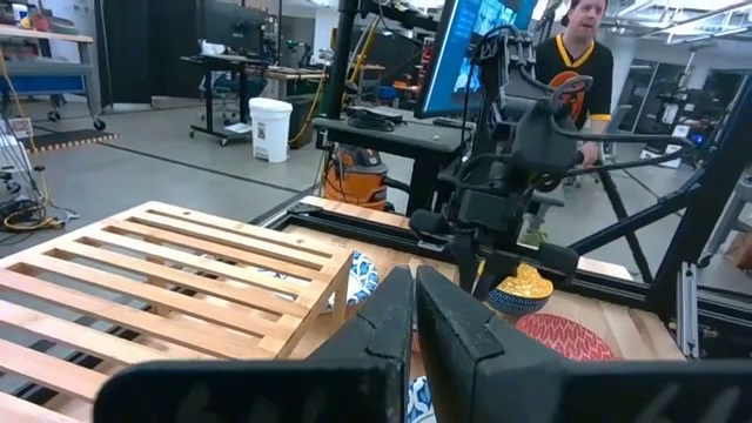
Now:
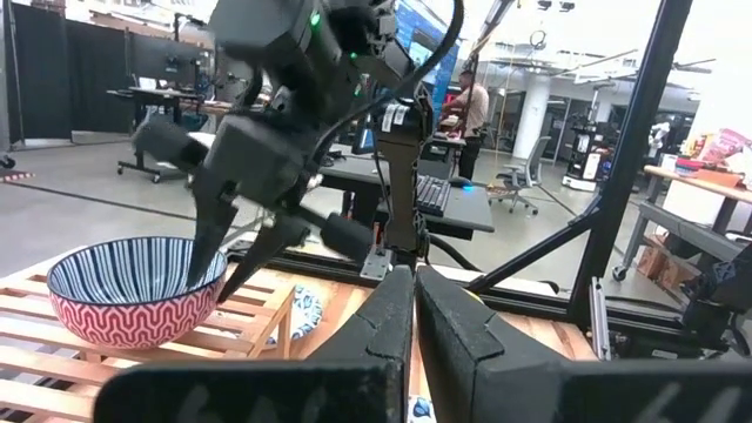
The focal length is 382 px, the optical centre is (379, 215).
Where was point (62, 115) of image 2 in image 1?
[143, 81]
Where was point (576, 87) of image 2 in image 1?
[667, 49]
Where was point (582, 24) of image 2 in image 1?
out of view
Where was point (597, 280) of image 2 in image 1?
[688, 266]
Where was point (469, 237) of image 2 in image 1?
[535, 211]
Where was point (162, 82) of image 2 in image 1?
[230, 48]
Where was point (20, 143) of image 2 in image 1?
[109, 108]
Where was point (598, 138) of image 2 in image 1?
[689, 107]
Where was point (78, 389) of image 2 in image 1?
[141, 340]
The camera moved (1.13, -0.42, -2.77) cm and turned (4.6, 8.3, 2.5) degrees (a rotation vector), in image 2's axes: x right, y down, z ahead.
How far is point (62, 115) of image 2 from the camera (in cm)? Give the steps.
Match in image 1: (143, 81)
Lens distortion: small
Without the rotation = (143, 81) rotated by (-4.6, -8.3, -2.5) degrees = (60, 114)
Disparity in x = 60 - 62 = -2 px, too small to triangulate
Estimated depth ≈ 435.7 cm
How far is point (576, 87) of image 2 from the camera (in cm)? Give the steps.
Match in image 1: (667, 49)
Lens distortion: small
Without the rotation = (667, 49) rotated by (-4.6, -8.3, -2.5) degrees = (576, 87)
Disparity in x = 576 - 576 = 0 px, too small to triangulate
Estimated depth ≈ 484.9 cm
